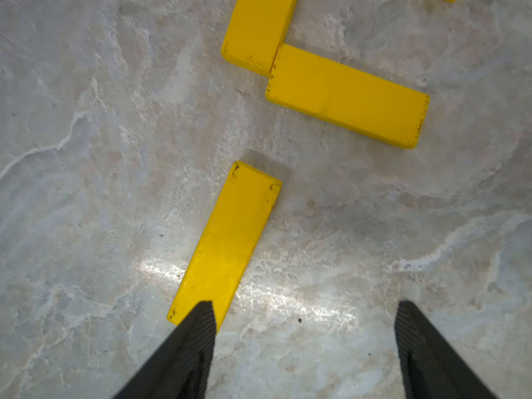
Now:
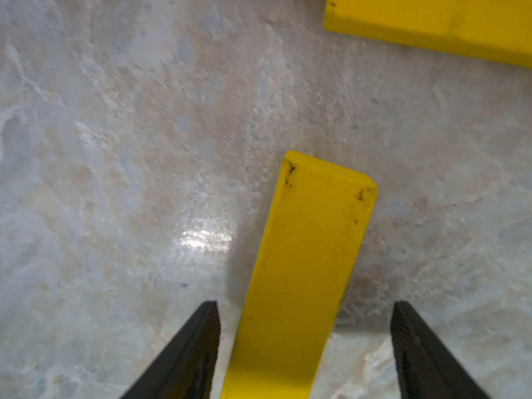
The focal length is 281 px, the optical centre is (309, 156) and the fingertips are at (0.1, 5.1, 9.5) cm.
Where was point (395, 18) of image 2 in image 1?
[297, 102]
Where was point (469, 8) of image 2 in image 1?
[331, 103]
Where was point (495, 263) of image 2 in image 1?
[351, 246]
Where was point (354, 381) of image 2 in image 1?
[260, 318]
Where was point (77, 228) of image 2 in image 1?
[103, 188]
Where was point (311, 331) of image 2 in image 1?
[234, 265]
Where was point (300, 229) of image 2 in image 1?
[236, 201]
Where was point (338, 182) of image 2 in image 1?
[260, 178]
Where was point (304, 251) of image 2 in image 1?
[236, 214]
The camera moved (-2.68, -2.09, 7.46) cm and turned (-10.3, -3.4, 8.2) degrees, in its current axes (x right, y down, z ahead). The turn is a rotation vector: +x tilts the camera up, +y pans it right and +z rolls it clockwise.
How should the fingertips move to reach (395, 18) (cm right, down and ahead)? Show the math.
Same point in image 1: (297, 102)
Lens distortion: small
With the camera's turn undone = (297, 102) rotated by (10.3, 3.4, -8.2) degrees = (302, 49)
Parallax in x = 302 - 395 = -93 px
Pixels from centre = 302 - 309 = -7 px
Depth = (focal length * move right - pixels from centre * move ahead) / parallax = (281 * (-2.68) - (-7) * 7.46) / (-93) = (-753.08 - (-52.22)) / (-93) = -700.86 / (-93) = 7.5 cm
Right of the camera: about 2.3 cm
Down from the camera: about -3.5 cm
Offset = (right, down, depth) - fingertips = (2.3, -3.5, 7.5) - (0.1, 5.1, 9.5) = (2.2, -8.6, -2.0) cm
Between the fingers? no
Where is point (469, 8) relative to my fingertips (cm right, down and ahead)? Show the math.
Same point in image 1: (331, 103)
Lens distortion: small
With the camera's turn undone = (331, 103) rotated by (10.3, 3.4, -8.2) degrees = (337, 44)
Parallax in x = 337 - 469 = -132 px
Pixels from centre = 337 - 309 = 28 px
Depth = (focal length * move right - pixels from centre * move ahead) / parallax = (281 * (-2.68) - 28 * 7.46) / (-132) = (-753.08 - 208.88) / (-132) = -961.96 / (-132) = 7.3 cm
Right of the camera: about 4.2 cm
Down from the camera: about -3.6 cm
Offset = (right, down, depth) - fingertips = (4.2, -3.6, 7.3) - (0.1, 5.1, 9.5) = (4.1, -8.7, -2.2) cm
Between the fingers? no
